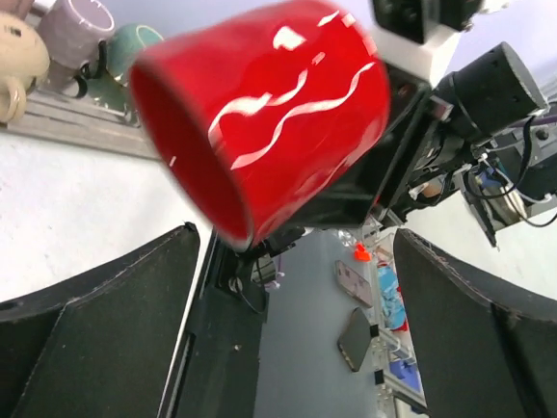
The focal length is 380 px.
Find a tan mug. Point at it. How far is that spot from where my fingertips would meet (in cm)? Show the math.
Where the fingertips would meet: pixel (293, 234), depth ≈ 14.9 cm
Tan mug: pixel (24, 57), depth ≈ 45.1 cm
Ahead = object depth − fingertip depth = 45.1 − 14.9 = 30.2 cm
Right of the fingertips ≈ -33.5 cm
Down from the fingertips ≈ -17.9 cm
Straight-line distance = √(ahead² + right² + down²) = √(30.2² + (-33.5)² + (-17.9)²) = 48.5 cm
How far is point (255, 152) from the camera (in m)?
0.12
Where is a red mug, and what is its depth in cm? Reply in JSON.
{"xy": [260, 105], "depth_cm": 12.4}
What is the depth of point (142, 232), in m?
0.57
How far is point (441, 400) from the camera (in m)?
0.09
